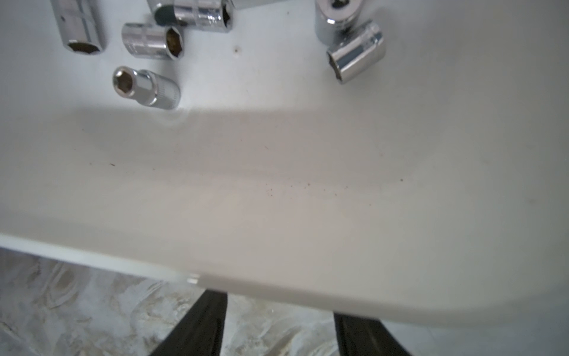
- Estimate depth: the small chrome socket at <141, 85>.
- The depth is 4 inches.
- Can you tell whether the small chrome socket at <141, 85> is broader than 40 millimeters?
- No
